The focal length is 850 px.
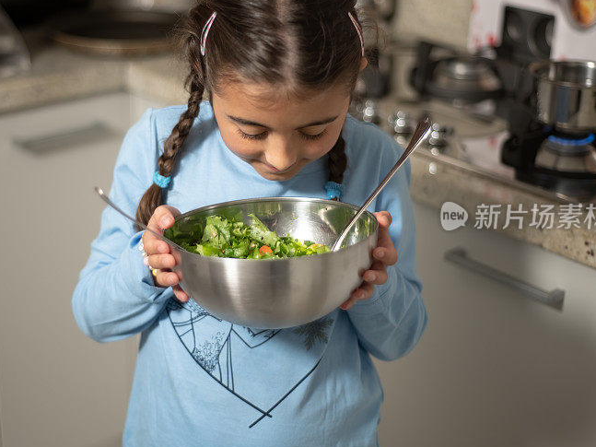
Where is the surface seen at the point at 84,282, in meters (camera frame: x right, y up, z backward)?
(-0.25, -0.07, -0.97)

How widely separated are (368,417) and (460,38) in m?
0.95

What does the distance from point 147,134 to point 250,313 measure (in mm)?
293

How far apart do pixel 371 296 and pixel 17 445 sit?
42.8 inches

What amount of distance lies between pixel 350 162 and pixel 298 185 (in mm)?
64

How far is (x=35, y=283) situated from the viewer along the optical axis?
1.61 metres

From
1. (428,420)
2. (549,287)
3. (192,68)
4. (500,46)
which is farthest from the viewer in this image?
(500,46)

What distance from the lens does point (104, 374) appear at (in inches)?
70.0

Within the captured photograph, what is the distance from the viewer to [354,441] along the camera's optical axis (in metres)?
0.97

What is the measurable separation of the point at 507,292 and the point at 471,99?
441mm

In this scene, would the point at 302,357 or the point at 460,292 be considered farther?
the point at 460,292

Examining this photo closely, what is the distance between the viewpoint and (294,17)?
0.77 m

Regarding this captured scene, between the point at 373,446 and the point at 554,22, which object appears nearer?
the point at 373,446

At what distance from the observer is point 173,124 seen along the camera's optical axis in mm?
952

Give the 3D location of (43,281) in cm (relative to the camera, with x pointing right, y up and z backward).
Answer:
(-49, -11, -162)

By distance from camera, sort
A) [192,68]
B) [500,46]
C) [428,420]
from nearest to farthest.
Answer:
1. [192,68]
2. [428,420]
3. [500,46]

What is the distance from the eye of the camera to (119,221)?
0.95m

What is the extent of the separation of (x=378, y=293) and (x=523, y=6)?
90 cm

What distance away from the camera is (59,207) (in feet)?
5.23

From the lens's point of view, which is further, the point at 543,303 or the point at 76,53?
the point at 76,53

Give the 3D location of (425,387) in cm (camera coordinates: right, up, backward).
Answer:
(20, -26, -135)

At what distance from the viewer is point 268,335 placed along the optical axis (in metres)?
0.92

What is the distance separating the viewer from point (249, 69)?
0.78m
